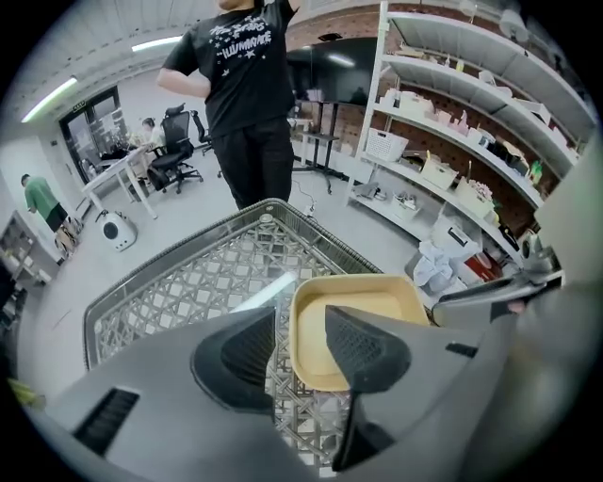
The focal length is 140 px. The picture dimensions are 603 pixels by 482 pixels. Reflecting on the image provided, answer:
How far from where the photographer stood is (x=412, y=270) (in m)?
0.901

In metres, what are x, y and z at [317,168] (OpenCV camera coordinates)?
(0.253, -1.058, 1.998)

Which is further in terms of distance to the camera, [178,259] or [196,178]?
[196,178]

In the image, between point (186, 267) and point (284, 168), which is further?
point (284, 168)

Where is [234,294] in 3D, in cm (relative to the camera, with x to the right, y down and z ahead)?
(-11.6, 9.7, 22.7)

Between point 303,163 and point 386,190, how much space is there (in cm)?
141.5

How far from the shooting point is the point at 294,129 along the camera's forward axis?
67.61 inches

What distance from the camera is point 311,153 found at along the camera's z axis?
2.133 m

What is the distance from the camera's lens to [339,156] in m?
1.847

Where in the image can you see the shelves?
(451, 142)

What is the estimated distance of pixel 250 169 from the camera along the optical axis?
2.013ft

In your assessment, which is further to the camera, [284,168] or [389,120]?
[389,120]

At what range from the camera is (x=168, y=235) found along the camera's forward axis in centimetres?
111.5

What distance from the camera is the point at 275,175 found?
2.124ft

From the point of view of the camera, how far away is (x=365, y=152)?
3.448ft

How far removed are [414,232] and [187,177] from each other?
2989mm

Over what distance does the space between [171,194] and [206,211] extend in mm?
944

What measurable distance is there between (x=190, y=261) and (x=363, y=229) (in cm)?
133.4
